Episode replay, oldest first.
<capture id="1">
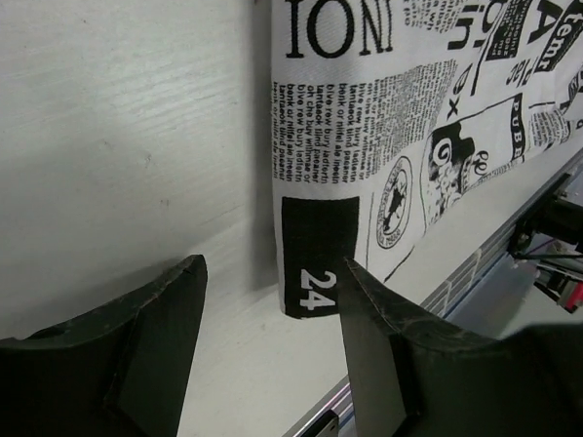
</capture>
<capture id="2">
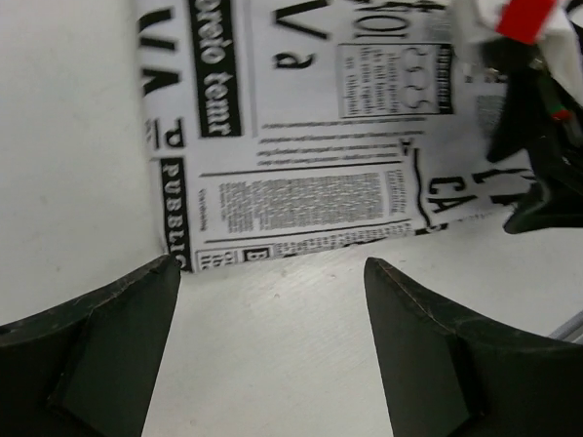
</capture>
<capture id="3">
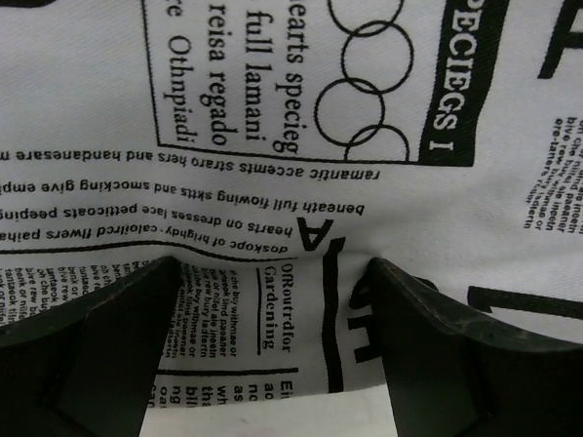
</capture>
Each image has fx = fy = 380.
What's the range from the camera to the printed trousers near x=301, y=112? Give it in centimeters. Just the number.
11.7

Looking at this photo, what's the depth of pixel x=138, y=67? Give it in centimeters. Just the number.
11.0

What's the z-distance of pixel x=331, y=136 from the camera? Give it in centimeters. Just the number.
12.1

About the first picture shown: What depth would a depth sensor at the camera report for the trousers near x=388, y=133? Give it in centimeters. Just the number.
15.9

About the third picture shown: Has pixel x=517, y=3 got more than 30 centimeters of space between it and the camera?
no

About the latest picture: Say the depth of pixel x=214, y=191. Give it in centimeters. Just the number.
12.7

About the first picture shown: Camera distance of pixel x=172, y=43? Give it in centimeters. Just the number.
11.1

